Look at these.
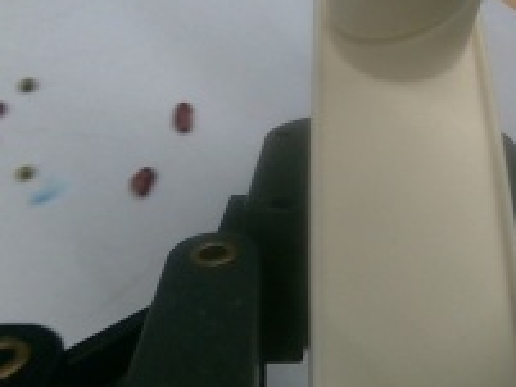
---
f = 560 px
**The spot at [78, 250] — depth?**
0.199 m.

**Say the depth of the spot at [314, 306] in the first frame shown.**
0.074 m.

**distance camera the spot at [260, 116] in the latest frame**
0.241 m.

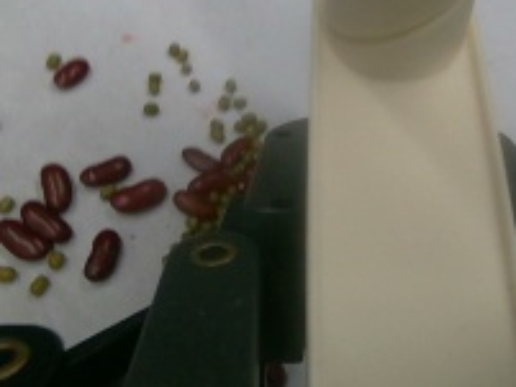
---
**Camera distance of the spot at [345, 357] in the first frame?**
0.070 m.

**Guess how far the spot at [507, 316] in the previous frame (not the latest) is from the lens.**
0.069 m.

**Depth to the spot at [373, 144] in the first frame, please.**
0.084 m.

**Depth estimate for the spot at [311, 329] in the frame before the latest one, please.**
0.073 m.

